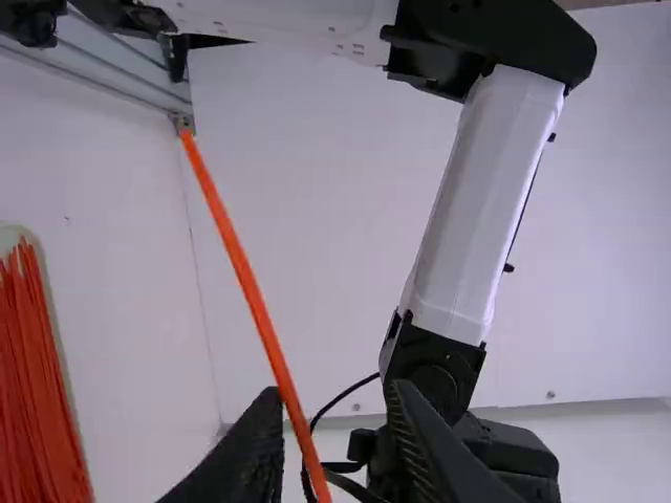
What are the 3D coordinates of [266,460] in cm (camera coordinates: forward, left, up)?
(7.3, 1.3, -3.7)

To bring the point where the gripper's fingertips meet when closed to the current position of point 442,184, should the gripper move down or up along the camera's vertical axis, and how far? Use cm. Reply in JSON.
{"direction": "up", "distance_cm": 8.3}

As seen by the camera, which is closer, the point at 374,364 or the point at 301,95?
the point at 301,95

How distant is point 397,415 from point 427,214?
742mm

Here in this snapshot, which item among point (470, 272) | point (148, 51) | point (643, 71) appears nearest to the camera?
point (470, 272)

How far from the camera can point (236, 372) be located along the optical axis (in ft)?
2.881

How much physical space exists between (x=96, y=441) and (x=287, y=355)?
41.9cm

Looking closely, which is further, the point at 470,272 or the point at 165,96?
the point at 165,96

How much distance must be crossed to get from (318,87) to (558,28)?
57.5 cm

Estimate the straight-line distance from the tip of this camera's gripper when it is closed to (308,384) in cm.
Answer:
82.2

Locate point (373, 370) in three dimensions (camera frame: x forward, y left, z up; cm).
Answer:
(86.8, -7.8, -24.1)

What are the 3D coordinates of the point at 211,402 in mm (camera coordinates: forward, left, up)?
(867, 266, -311)

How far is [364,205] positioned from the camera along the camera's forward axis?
80.2 centimetres

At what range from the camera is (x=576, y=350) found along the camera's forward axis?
2.746 ft

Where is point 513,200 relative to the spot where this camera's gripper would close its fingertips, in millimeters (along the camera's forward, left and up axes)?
(165, -111, 70)

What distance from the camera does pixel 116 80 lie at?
20.69 inches

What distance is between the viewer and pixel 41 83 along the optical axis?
1.455ft

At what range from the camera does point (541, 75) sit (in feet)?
0.823

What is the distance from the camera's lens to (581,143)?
2.502ft

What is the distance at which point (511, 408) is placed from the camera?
873 millimetres

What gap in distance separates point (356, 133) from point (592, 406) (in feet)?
2.449

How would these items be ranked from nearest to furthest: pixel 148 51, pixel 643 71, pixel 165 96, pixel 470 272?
pixel 470 272 → pixel 148 51 → pixel 165 96 → pixel 643 71

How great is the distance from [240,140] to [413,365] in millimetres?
640

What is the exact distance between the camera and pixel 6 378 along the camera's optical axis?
367 mm

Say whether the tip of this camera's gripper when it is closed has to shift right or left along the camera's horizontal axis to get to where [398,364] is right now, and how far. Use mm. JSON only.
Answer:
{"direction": "right", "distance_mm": 39}

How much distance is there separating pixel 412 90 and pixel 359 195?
216 mm

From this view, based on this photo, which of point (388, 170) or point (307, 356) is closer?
point (388, 170)
